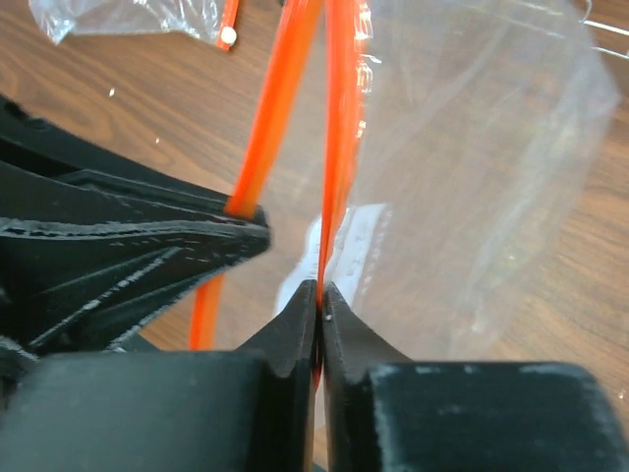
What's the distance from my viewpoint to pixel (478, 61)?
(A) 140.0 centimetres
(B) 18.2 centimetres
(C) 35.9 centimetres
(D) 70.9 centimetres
(C) 35.9 centimetres

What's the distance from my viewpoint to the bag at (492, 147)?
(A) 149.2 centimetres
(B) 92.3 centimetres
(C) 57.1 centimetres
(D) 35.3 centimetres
(D) 35.3 centimetres

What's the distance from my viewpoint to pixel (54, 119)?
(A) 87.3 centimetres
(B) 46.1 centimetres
(B) 46.1 centimetres

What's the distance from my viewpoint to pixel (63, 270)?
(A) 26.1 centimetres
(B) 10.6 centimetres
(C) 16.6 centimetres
(B) 10.6 centimetres

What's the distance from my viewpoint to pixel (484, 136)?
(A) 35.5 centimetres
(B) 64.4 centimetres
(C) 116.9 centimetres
(A) 35.5 centimetres

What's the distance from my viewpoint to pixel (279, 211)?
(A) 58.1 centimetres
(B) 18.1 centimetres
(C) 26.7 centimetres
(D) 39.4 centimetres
(D) 39.4 centimetres

